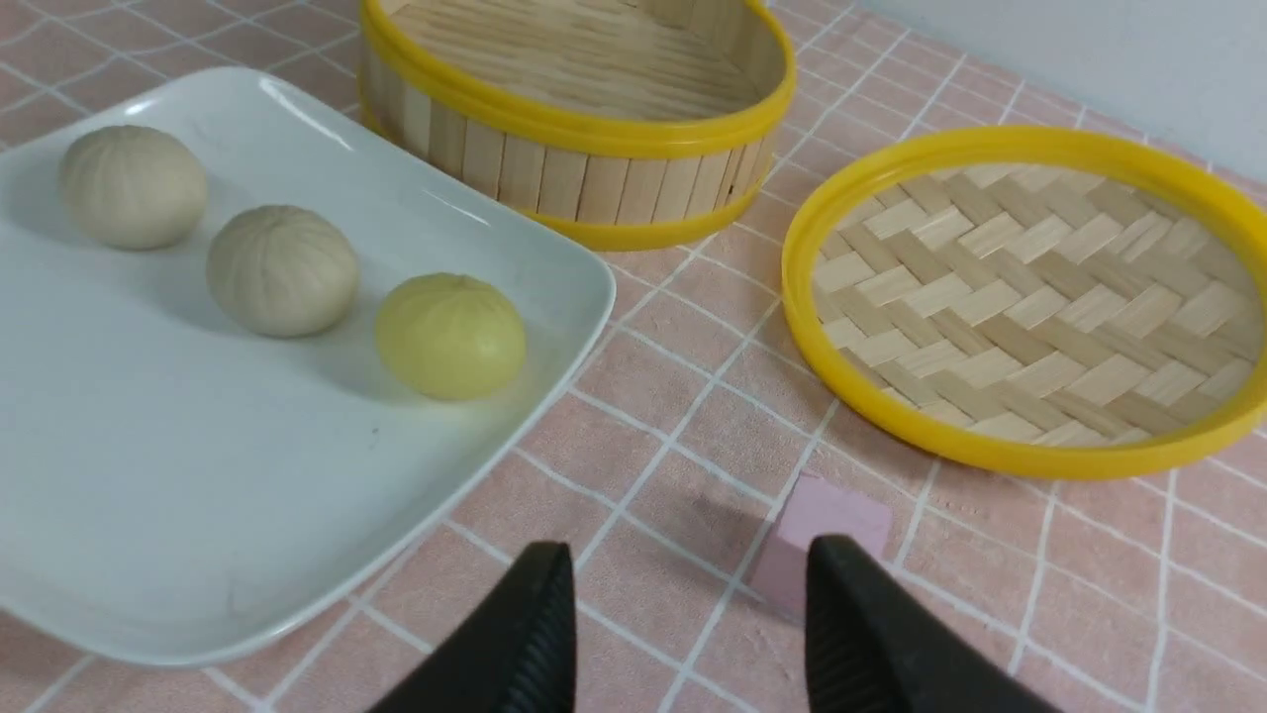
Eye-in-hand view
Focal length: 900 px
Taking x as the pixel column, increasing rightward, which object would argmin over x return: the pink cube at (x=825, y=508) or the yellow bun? The yellow bun.
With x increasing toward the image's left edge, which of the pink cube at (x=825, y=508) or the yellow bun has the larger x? The yellow bun.
